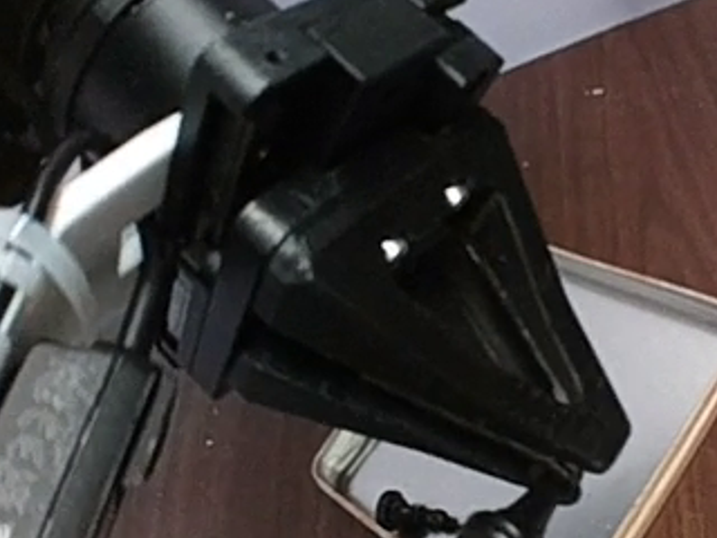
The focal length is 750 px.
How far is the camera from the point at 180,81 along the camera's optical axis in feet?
0.476

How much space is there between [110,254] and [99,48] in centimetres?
4.9

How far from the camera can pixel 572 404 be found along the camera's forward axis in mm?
147

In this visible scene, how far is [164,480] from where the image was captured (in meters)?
0.469

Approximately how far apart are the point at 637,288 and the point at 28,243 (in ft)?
0.955

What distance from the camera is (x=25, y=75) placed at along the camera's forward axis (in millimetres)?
166

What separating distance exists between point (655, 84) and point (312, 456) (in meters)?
0.303

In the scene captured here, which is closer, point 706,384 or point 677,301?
point 706,384

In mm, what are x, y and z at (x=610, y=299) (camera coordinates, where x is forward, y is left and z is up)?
(352, -122, -15)

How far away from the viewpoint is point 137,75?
5.82 inches

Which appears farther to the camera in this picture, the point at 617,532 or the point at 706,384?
the point at 706,384

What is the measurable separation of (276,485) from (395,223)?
1.003ft

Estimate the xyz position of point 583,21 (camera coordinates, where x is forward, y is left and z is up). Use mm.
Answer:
(556, -173, 197)

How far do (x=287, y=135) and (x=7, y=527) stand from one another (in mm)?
77

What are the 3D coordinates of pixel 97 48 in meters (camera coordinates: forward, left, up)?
(0.150, 0.056, 0.046)

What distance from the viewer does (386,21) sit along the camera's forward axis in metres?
0.131

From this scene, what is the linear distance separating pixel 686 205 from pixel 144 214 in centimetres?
30.7

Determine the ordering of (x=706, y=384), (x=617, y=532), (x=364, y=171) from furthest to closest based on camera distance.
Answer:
(x=706, y=384)
(x=617, y=532)
(x=364, y=171)

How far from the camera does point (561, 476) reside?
146 mm

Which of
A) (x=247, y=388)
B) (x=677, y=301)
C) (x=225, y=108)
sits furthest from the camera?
(x=677, y=301)

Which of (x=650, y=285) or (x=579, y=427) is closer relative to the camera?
(x=579, y=427)

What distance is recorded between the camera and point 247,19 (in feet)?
0.493

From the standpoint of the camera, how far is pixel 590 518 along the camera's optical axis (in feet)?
0.953
